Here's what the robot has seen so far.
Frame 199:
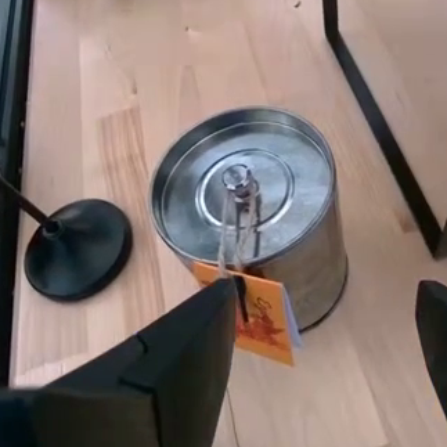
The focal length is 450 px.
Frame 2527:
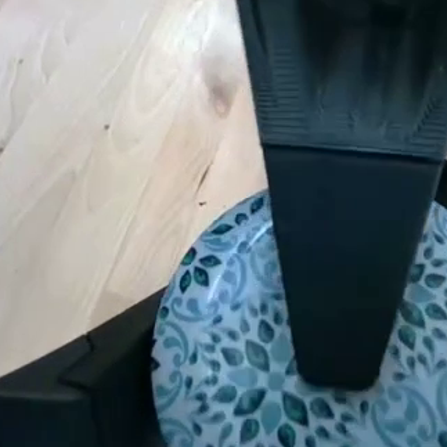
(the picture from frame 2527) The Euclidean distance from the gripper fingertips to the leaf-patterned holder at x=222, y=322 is 44 mm.
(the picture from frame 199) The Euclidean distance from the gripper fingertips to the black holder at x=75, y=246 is 210 mm.
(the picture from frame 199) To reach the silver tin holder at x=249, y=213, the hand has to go left.
